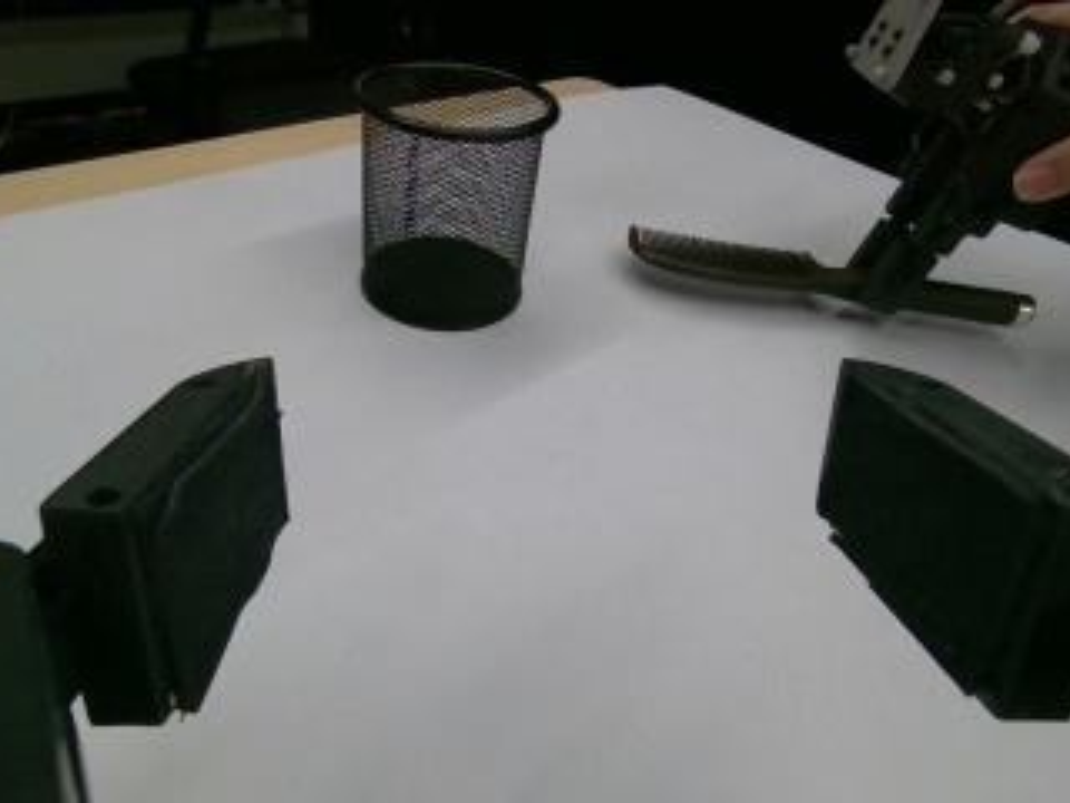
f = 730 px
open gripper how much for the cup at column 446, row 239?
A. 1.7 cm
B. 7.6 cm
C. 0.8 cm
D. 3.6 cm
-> B
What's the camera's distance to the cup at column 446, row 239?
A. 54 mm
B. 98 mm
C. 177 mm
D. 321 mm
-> D
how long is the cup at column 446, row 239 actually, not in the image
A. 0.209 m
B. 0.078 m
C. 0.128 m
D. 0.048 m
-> C
